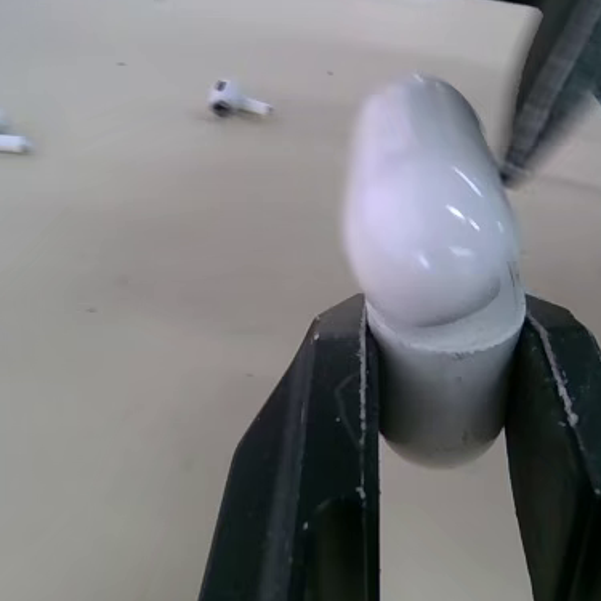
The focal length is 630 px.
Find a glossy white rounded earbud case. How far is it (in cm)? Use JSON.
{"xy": [428, 236], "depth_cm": 6.9}
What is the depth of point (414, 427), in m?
0.079
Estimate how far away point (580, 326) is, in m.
0.078
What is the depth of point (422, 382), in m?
0.074
